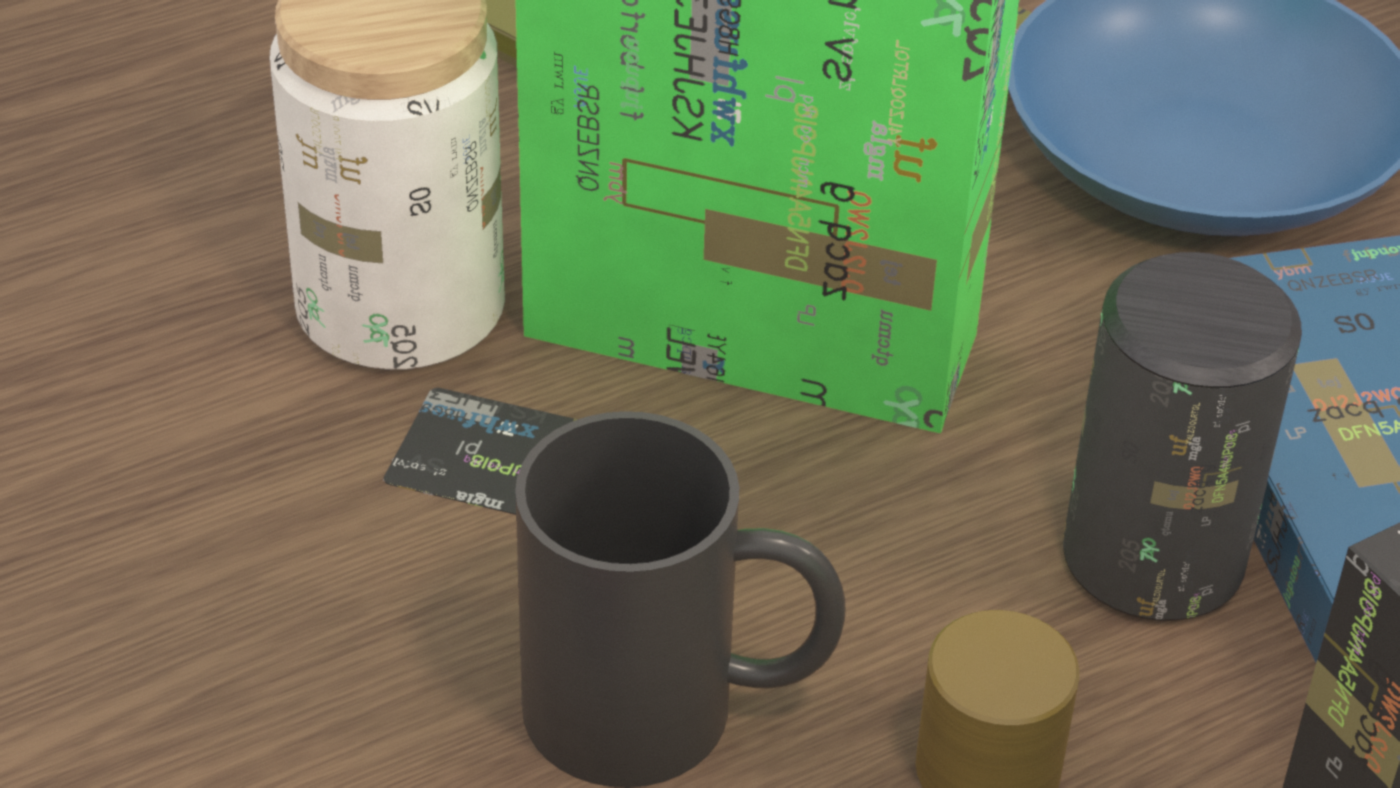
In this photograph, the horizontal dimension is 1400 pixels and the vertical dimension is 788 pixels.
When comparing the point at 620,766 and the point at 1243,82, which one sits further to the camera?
the point at 1243,82

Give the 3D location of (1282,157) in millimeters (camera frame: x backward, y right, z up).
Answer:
(-1161, 246, 100)

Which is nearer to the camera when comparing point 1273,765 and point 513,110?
point 1273,765

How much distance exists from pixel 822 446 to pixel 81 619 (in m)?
0.28

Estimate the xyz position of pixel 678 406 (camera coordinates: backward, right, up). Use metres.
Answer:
(-1.047, -0.008, -0.005)

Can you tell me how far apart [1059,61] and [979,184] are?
0.22 metres

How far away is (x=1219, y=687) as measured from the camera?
3.124 feet

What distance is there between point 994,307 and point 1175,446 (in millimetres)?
194

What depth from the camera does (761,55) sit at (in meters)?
0.95

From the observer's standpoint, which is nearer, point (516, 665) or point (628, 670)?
point (628, 670)

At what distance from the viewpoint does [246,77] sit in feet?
3.90

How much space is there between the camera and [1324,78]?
3.875ft

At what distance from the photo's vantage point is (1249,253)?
1121mm

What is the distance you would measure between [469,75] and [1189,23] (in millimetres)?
373

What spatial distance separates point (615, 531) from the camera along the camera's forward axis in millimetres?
926

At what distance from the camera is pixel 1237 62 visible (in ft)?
3.93

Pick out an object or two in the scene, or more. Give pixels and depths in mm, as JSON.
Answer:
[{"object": "cylinder", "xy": [996, 704], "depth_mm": 874}, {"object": "mug", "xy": [642, 628], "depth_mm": 860}]

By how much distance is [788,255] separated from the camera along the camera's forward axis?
1.00 m
